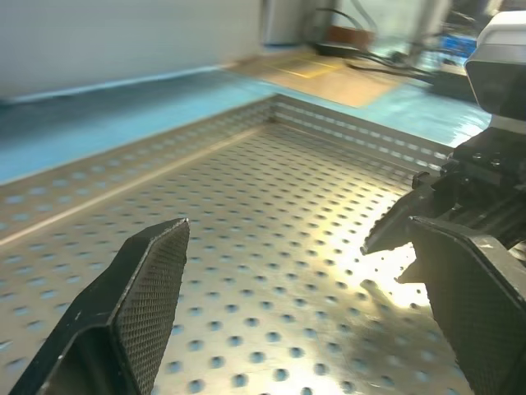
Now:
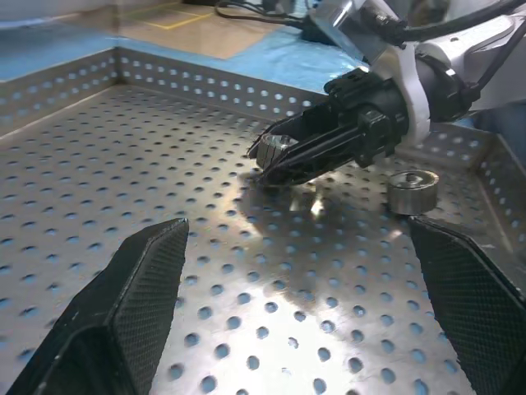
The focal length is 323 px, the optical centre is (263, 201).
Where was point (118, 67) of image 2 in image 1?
[275, 109]
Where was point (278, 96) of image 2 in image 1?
[411, 146]
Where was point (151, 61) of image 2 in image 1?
[301, 106]
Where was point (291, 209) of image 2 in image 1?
hidden
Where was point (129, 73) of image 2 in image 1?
[282, 115]
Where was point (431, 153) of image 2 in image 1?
out of view
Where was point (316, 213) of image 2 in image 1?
hidden
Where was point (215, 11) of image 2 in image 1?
[346, 63]
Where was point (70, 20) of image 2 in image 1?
[231, 68]
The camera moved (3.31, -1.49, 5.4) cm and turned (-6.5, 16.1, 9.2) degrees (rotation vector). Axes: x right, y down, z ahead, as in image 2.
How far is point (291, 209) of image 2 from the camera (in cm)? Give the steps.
Same point in image 1: hidden, so can't triangulate
Depth by eye: about 22.8 cm
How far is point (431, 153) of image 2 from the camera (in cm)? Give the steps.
Same point in image 1: out of view, so can't triangulate
Depth by eye: about 31.5 cm
